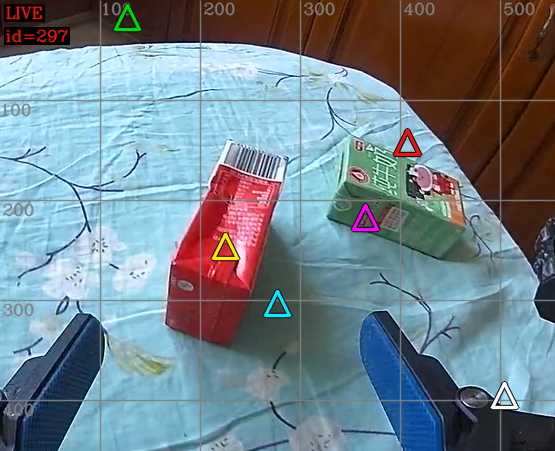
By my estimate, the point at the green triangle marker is 108.7 cm from the camera.
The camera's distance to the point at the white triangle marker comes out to 18.3 cm.
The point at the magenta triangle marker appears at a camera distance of 22.9 cm.
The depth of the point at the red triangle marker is 30.7 cm.
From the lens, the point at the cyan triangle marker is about 18.9 cm away.
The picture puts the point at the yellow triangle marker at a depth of 14.6 cm.
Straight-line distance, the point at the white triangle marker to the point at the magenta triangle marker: 13.3 cm.
